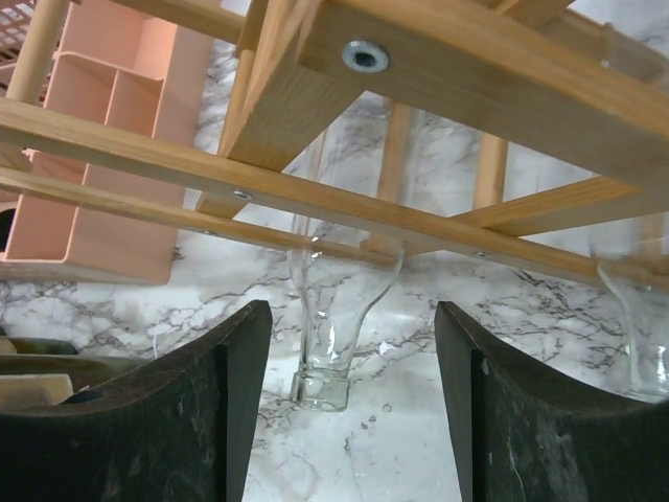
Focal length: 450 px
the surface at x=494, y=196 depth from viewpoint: 18.9 cm
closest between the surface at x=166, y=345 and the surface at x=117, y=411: the surface at x=117, y=411
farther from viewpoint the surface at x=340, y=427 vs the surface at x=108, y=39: the surface at x=108, y=39
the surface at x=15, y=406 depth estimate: 24.6 cm
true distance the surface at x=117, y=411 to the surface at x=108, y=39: 41.7 cm
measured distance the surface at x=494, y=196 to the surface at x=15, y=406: 26.2 cm
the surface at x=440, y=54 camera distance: 6.8 cm
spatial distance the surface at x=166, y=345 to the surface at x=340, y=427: 16.0 cm
